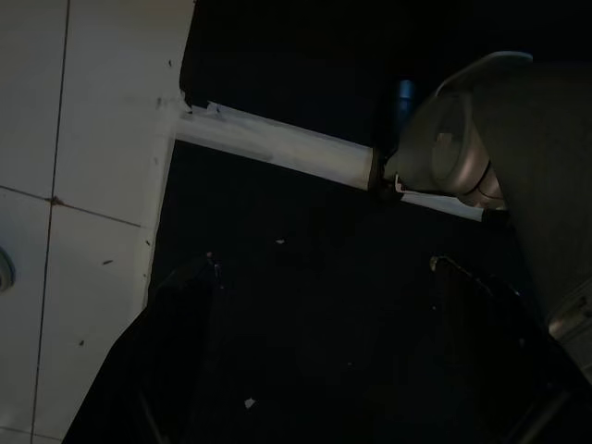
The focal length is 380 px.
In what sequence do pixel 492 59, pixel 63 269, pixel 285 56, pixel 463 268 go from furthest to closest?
pixel 63 269 → pixel 285 56 → pixel 492 59 → pixel 463 268

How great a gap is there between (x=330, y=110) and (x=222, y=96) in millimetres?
165

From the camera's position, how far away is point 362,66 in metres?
0.552

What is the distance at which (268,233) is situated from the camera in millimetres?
624

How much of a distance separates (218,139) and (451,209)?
38.3cm

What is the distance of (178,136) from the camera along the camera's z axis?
1.941 ft

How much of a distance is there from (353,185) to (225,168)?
0.205 metres

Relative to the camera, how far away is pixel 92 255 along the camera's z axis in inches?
26.32

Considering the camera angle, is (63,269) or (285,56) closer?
(285,56)

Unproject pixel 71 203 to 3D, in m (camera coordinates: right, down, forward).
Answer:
(-0.385, -0.026, 0.643)

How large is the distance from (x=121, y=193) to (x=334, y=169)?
1.165 feet

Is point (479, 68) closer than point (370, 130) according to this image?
Yes

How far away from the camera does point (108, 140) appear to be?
606mm

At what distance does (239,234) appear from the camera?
626 mm

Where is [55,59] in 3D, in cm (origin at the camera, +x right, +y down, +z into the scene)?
(-37.3, -24.6, 58.0)

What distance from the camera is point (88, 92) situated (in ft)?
1.928

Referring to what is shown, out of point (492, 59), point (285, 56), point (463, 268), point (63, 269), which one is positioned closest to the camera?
point (463, 268)

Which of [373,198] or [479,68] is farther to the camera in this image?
[373,198]

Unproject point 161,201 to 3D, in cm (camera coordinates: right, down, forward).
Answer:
(-22.4, -3.0, 62.4)

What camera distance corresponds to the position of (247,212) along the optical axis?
2.017ft

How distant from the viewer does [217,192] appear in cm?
60.8

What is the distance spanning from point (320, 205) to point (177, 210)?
0.776 ft

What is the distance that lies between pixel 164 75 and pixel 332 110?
0.260 m
